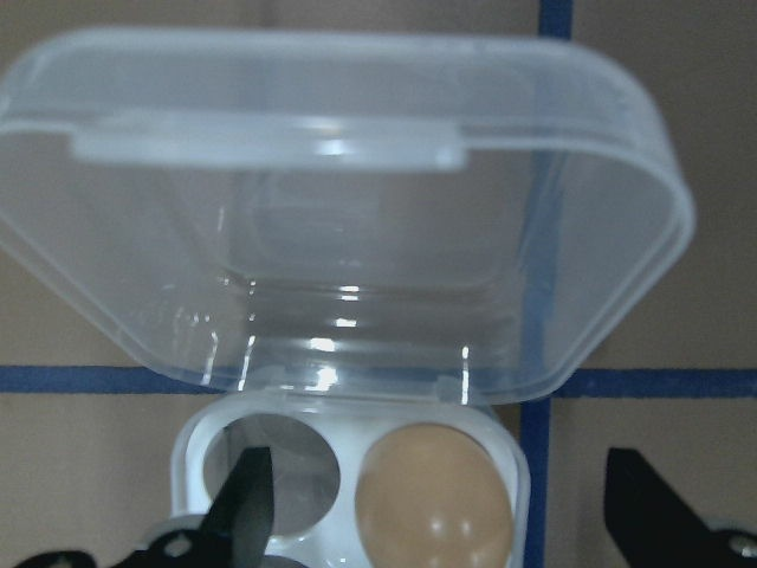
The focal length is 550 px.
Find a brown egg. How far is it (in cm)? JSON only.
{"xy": [432, 502], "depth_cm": 12.9}
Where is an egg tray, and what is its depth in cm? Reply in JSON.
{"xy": [350, 425], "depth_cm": 15.2}
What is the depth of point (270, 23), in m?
0.165
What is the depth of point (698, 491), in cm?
18.2
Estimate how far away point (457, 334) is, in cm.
17.5
